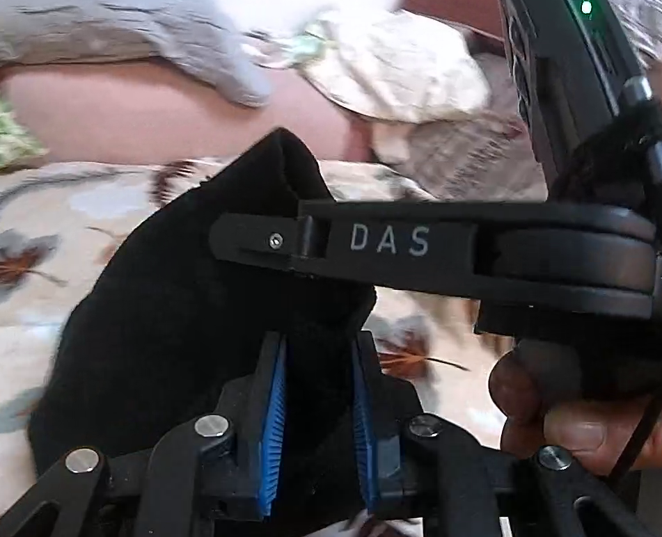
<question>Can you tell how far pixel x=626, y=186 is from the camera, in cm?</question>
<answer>7.6 cm</answer>
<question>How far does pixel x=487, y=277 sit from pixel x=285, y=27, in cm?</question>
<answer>101.8 cm</answer>
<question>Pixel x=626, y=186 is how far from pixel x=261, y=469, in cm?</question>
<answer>9.5 cm</answer>
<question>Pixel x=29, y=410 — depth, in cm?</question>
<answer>22.7 cm</answer>
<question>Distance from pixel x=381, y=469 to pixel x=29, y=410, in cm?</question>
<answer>26.9 cm</answer>
